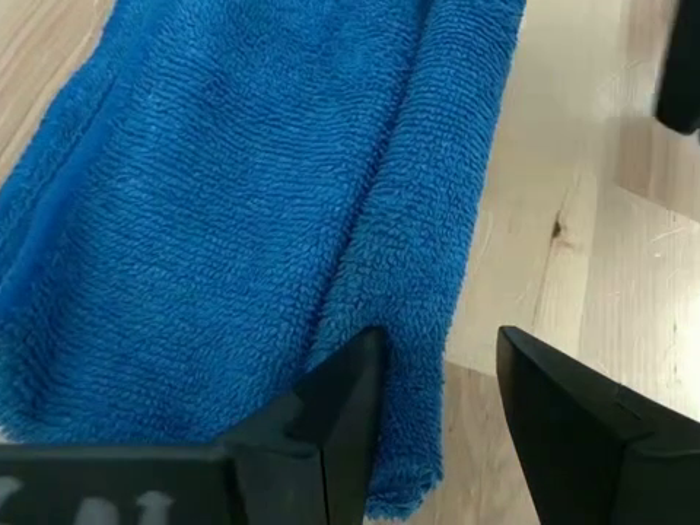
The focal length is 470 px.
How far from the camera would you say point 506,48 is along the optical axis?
0.13 meters

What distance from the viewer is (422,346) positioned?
10.4cm

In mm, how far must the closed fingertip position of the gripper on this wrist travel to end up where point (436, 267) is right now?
19

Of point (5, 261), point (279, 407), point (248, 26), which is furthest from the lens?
point (248, 26)

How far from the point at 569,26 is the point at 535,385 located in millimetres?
135

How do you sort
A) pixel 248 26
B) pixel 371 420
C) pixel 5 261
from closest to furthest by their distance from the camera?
pixel 371 420, pixel 5 261, pixel 248 26

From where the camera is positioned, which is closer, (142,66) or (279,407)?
(279,407)

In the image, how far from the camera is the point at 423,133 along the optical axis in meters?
0.12

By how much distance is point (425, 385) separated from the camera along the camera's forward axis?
0.10 meters

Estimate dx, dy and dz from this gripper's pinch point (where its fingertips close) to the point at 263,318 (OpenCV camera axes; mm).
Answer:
(-40, -7, 7)

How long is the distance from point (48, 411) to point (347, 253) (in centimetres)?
7.4

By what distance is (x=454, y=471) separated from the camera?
116mm

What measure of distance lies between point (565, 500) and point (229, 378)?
0.07 meters

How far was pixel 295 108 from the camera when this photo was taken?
134 millimetres

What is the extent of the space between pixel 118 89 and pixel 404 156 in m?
0.08

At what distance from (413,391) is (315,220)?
1.94 inches

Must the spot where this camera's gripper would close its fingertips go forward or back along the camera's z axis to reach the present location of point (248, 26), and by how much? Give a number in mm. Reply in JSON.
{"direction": "forward", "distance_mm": 30}

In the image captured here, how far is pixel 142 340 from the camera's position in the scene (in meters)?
0.11

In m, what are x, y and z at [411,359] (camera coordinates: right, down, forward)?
(0.014, 0.021, 0.103)

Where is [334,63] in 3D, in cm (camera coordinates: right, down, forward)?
(-0.4, -5.7, 13.7)

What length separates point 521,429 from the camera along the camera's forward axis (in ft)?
0.28

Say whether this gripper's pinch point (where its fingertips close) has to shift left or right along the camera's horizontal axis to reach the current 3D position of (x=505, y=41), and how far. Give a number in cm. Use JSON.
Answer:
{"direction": "right", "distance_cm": 2.4}

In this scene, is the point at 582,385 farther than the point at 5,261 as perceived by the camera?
No

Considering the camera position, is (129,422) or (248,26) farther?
(248,26)

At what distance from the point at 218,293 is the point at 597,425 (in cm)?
8.7

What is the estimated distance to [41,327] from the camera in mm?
110

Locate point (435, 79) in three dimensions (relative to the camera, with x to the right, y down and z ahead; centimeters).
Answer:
(2.3, -4.8, 12.4)
